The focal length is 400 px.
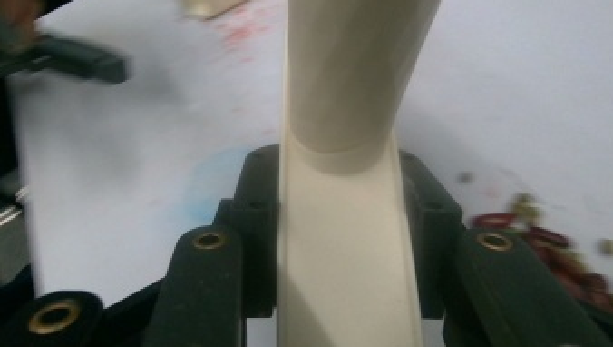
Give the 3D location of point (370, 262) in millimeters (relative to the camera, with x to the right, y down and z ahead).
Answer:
(13, 18, 78)

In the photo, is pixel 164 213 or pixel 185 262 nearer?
pixel 185 262

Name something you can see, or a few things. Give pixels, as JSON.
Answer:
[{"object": "red crumbs", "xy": [546, 249]}]

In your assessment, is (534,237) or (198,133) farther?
(198,133)

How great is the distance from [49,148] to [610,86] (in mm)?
315

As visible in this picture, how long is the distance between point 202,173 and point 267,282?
0.14m

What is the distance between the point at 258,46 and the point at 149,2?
136 millimetres

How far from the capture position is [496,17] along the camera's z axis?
9.16 inches

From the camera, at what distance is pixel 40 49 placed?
18.1 centimetres

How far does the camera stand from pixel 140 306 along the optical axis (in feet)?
0.22

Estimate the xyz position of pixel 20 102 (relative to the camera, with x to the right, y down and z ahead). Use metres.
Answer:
(-0.212, -0.052, 0.284)

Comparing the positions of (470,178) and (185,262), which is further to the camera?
(470,178)

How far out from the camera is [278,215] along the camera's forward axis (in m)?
0.09

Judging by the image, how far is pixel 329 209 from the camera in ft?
0.28

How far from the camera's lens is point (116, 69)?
0.632 ft

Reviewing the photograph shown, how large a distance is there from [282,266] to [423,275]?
0.03 m

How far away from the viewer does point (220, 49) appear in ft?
0.89

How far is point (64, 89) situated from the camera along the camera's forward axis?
280 millimetres
